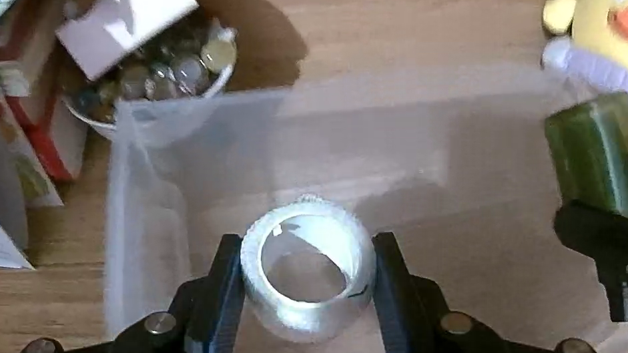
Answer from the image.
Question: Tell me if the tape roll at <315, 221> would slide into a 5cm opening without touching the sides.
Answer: yes

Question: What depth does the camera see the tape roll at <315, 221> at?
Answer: 11.7cm

